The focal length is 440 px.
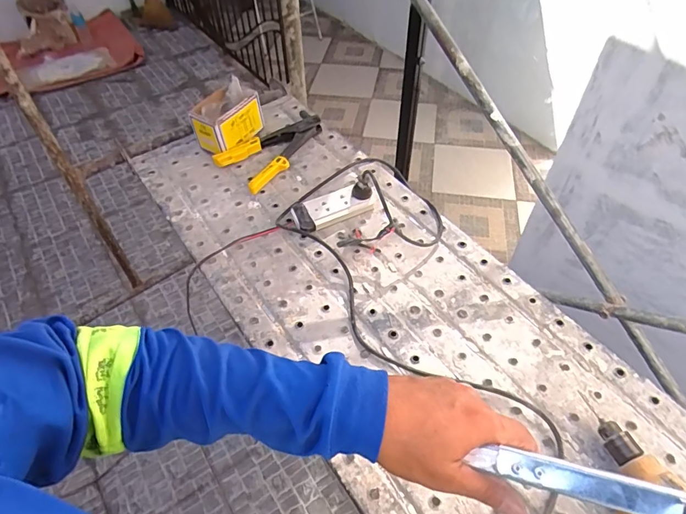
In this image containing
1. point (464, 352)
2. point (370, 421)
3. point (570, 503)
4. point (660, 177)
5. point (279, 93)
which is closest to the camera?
point (370, 421)

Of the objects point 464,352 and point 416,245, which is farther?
point 416,245

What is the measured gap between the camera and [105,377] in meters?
0.315

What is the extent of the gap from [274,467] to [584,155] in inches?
49.45

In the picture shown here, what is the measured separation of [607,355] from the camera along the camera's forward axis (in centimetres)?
63.5

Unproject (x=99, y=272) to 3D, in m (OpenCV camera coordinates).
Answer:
(-1.119, 0.070, 2.018)

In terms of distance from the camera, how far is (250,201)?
87.9 cm

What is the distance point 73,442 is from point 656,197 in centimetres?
88.4

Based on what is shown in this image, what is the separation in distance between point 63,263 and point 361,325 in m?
1.897

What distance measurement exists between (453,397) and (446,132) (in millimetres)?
2718

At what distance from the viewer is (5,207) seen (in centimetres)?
231.4

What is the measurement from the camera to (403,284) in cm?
73.4

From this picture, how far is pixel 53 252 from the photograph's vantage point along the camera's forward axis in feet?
6.750

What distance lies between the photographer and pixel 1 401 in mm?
237

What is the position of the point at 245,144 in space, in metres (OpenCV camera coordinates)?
(-0.216, -0.252, 0.979)

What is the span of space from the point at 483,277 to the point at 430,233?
131mm

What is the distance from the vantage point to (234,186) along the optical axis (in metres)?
0.914

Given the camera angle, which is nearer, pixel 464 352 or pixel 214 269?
pixel 464 352

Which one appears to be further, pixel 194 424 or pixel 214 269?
pixel 214 269

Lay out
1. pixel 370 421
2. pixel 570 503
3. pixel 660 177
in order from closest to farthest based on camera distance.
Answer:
1. pixel 370 421
2. pixel 570 503
3. pixel 660 177

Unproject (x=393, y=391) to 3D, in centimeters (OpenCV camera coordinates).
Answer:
(3.5, 9.4, 30.8)

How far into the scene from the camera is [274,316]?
70.2 centimetres

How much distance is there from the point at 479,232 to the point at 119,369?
77.88 inches
